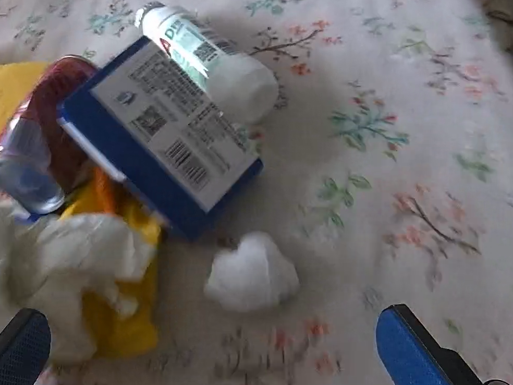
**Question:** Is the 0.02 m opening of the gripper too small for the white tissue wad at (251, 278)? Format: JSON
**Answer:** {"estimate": true}

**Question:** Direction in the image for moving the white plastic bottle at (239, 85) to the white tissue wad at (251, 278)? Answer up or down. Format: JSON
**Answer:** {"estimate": "down"}

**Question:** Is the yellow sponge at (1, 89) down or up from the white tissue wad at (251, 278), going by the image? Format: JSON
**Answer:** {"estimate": "up"}

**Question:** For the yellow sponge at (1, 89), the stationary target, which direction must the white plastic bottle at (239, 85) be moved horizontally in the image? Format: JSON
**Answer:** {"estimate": "left"}

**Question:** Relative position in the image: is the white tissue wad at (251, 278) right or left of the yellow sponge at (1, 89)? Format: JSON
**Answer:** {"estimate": "right"}

